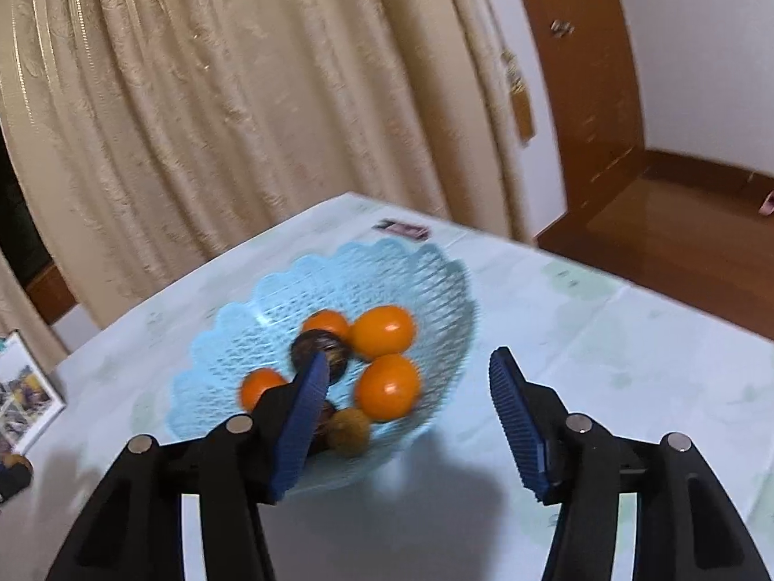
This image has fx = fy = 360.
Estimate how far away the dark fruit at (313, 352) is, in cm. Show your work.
True span ≈ 4.0 cm
Endpoints: (291, 345), (348, 364)
Span in the image = √((348 - 291)² + (364 - 345)²) = 60 px
Distance = focal length × true span / span in the image = 360 × 4.0 / 60 = 24.0 cm
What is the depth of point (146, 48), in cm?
50.0
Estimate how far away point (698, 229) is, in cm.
131.7
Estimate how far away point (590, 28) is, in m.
1.271
